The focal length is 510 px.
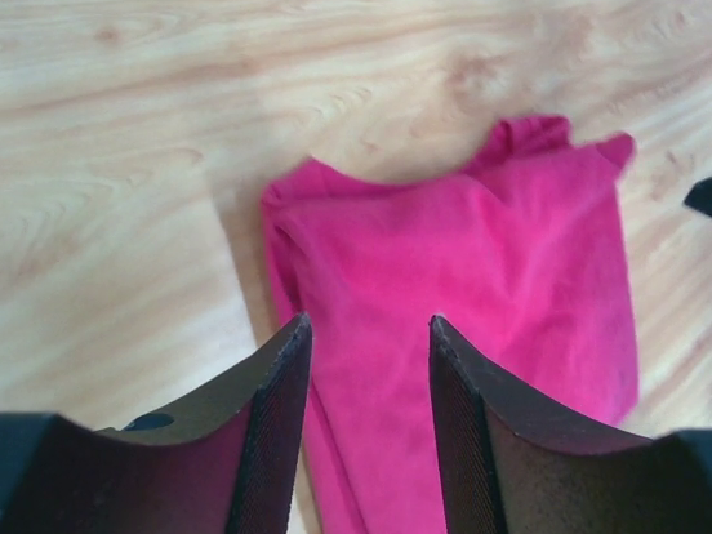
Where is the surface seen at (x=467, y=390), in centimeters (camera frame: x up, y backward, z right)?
(-2.3, -9.2, 2.1)

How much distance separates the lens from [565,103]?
1.122ft

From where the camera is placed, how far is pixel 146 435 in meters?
0.068

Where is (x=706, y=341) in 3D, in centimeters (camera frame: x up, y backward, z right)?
(-7.2, -47.2, 33.9)

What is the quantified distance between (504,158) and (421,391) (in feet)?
0.490

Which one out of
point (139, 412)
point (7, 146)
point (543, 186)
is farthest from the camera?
point (543, 186)

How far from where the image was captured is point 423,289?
24.4cm

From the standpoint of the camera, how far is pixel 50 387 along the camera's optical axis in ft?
0.609

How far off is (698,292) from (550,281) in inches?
10.39

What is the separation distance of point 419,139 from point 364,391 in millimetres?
138

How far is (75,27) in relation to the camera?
186 millimetres

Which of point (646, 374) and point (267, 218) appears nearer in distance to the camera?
point (267, 218)

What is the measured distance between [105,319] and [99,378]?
0.074 ft

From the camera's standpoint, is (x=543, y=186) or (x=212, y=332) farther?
(x=543, y=186)

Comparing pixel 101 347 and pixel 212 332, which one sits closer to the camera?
pixel 101 347

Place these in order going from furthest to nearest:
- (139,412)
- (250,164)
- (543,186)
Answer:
(543,186)
(250,164)
(139,412)

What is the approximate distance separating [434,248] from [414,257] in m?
0.012

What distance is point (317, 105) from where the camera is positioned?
0.240 meters

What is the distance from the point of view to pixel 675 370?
439mm

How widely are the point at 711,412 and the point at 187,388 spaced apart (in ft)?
1.680

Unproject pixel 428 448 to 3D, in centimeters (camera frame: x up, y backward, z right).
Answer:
(-9.0, -24.9, 3.6)

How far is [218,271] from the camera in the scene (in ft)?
0.712

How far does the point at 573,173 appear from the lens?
0.948 feet
